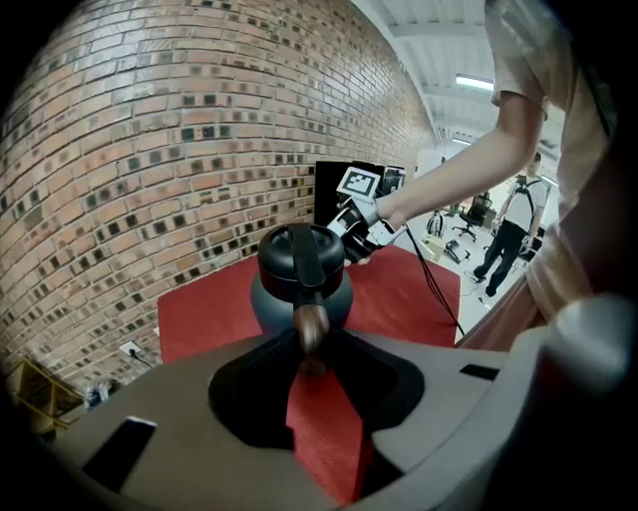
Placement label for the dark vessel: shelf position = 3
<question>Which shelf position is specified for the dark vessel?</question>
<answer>Shelf position 3.</answer>
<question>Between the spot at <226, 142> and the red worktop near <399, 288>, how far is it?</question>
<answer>About 785 mm.</answer>
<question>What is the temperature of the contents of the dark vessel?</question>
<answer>It cannot be determined from the photo.</answer>
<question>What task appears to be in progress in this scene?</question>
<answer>Gripping and handling a dark kettle-like vessel.</answer>
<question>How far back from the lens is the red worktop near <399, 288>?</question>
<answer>About 389 mm.</answer>
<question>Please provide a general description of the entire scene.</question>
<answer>A wide-angle view shows a gripper in front of a dark, rounded vessel with a handle, positioned over a red surface beside a brick wall. To the right, a person's arm extends towards a device bearing a black-and-white square marker. Another person stands further back in a bright room with a pale floor and ceiling lights.</answer>
